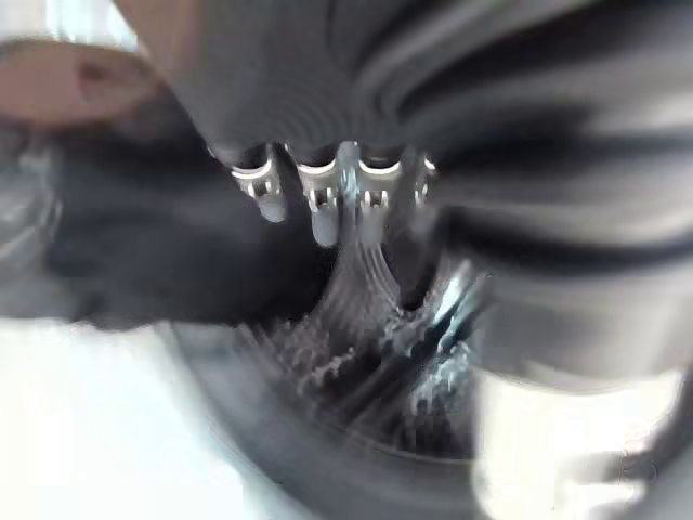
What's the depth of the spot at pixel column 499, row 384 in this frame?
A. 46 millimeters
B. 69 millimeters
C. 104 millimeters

C.

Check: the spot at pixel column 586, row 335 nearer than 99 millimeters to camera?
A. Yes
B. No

A.

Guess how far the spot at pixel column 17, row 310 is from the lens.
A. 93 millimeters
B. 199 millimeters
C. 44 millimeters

B.

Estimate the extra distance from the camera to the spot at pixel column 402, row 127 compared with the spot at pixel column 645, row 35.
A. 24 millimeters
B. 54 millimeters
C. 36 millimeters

C.

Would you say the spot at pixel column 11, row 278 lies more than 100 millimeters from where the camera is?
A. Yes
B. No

A.

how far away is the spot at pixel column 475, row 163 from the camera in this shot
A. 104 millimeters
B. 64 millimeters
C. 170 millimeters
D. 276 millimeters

B.

